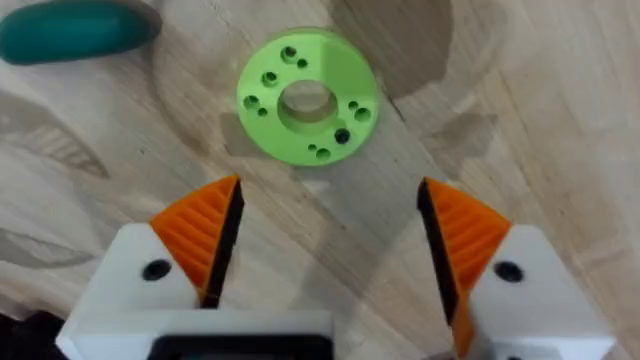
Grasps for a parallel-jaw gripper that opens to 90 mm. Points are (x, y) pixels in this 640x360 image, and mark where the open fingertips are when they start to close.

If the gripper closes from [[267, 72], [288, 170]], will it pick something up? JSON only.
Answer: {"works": false, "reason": "finger_hits_object"}

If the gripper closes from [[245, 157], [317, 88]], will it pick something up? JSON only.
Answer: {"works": true}

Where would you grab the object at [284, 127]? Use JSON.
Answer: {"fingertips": [[289, 166], [308, 94]]}

